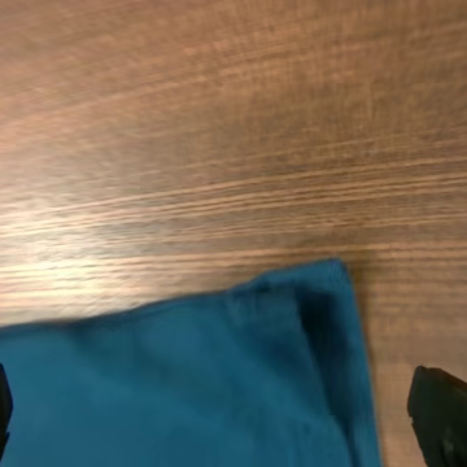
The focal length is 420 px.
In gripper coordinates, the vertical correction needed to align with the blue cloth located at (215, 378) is 4.8 centimetres down.
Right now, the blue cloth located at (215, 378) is 7.2 centimetres from the gripper tips.
